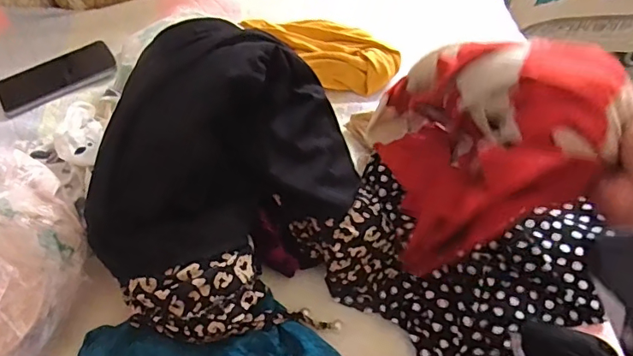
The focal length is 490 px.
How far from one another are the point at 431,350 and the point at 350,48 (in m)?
0.384

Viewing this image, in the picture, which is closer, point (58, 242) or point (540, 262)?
point (58, 242)

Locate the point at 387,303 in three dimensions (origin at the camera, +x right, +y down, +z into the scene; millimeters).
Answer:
(62, 117, 467)

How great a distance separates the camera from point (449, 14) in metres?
0.808

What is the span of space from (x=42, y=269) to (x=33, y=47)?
435mm

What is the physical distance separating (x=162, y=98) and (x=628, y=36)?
1.264 metres

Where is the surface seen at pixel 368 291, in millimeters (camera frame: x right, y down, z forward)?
(44, 105, 463)

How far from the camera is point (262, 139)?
0.424m

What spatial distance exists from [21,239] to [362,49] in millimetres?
467

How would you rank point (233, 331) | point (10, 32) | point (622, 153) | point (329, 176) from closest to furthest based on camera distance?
point (622, 153) < point (233, 331) < point (329, 176) < point (10, 32)

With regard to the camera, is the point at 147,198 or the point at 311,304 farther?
the point at 311,304

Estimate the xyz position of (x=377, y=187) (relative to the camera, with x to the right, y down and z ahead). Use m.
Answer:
(0.060, 0.011, 0.535)

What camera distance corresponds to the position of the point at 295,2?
2.573 feet

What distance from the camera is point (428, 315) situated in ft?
1.513

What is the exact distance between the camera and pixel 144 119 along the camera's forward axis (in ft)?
1.246

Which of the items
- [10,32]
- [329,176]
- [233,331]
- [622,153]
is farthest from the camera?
[10,32]

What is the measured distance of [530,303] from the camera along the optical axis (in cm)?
48.6

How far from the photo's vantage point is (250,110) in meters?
0.406

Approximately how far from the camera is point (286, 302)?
45.9 cm

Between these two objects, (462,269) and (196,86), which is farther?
(462,269)

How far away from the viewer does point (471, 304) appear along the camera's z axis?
46.4cm

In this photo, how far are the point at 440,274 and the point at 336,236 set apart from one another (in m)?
0.107

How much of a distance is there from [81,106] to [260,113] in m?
0.251
